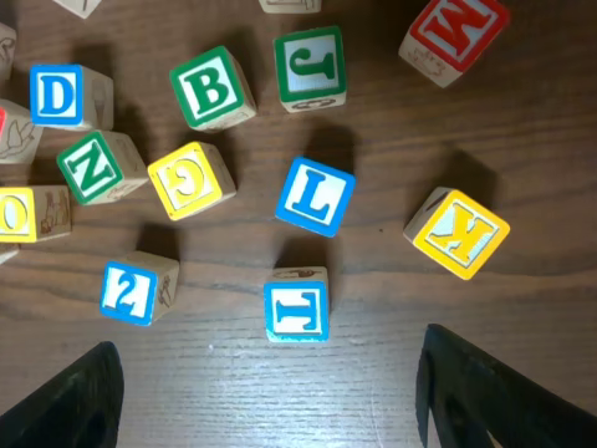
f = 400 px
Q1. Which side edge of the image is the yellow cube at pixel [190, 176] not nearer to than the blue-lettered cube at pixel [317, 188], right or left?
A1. right

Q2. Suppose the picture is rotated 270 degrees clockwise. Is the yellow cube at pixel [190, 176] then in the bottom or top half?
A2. bottom

